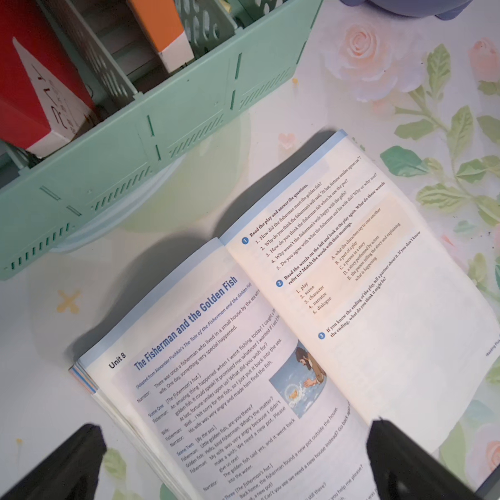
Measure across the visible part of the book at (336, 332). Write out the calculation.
Physical size ≈ 32.4 cm
Edges: (163, 479), (440, 244)
Apparent size = √((440 - 163)² + (479 - 244)²) = 363 px
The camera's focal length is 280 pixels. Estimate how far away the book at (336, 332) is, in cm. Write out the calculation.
Depth = focal length · physical size / apparent size = 280 · 32.4 / 363 = 25.0 cm
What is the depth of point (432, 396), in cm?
25.8
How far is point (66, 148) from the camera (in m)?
0.164
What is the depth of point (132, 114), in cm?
17.3
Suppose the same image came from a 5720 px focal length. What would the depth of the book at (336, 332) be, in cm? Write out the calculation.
Depth = focal length · physical size / apparent size = 5720 · 32.4 / 363 = 510.5 cm
